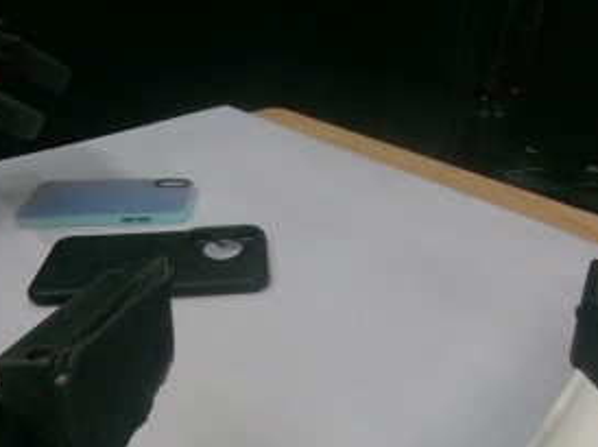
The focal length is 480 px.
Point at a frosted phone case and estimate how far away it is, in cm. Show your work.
Position in the image: (81, 201)
Edges: (27, 202), (193, 202)
Apparent span = 193 - 27 = 166 px
Real span: about 15.0 cm
Depth = focal length * real span / apparent span = 480 * 15.0 / 166 = 43.4 cm
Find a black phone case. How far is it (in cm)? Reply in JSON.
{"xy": [217, 254], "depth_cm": 36.9}
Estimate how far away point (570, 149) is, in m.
1.684
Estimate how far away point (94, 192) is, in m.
0.441
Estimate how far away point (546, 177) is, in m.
1.971
